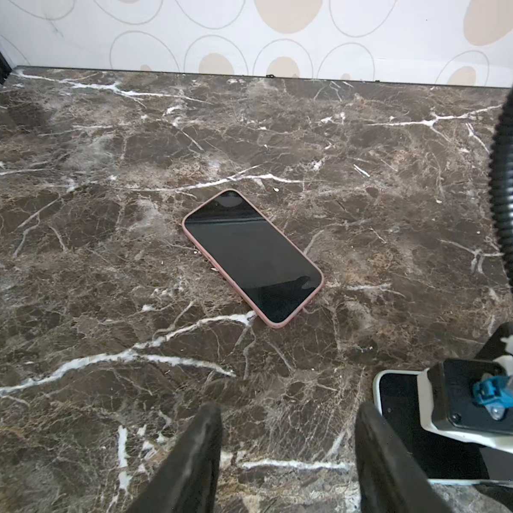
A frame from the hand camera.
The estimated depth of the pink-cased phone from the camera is 26 centimetres.
